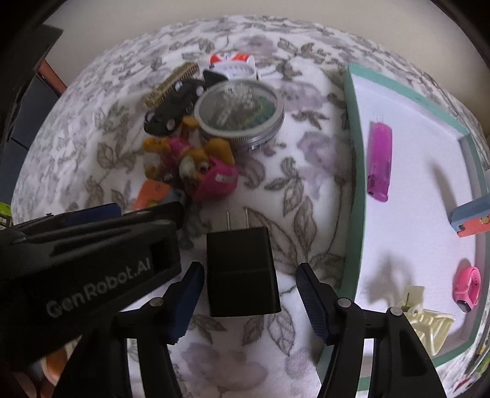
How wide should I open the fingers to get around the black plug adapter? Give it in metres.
The width across the black plug adapter works out to 0.037 m.

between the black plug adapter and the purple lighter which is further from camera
Given the black plug adapter and the purple lighter, the farther one from the lens is the purple lighter.

